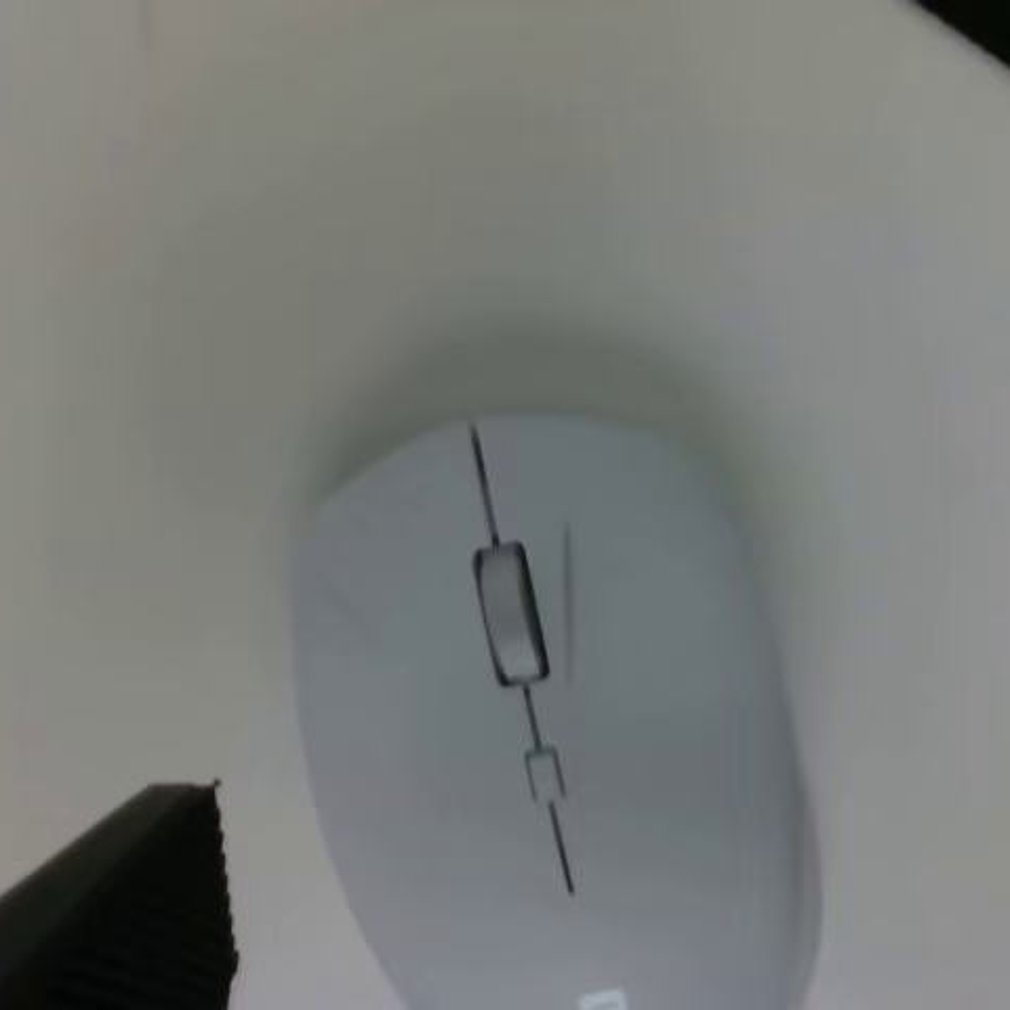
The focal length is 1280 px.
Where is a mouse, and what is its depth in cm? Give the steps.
Pixel: (541, 695)
Endpoints: (309, 771), (781, 684)
Size in the image = sqrt((781 - 309)**2 + (771 - 684)**2) = 480 px
Actual size ~ 6.2 cm
Depth = focal length * actual size / size in the image = 1280 * 6.2 / 480 = 16.5 cm
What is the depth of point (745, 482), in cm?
16.2
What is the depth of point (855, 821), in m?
0.17
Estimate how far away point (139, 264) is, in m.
0.15
